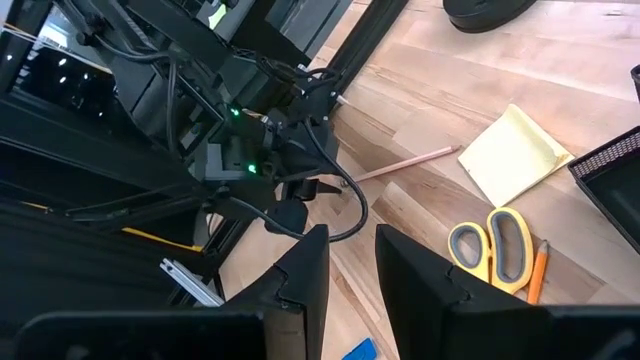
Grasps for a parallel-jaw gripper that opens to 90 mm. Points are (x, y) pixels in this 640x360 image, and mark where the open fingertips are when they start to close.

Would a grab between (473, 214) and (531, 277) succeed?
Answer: No

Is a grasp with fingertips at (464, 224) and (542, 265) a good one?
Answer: No

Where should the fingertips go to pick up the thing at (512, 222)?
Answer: [[475, 281], [523, 202]]

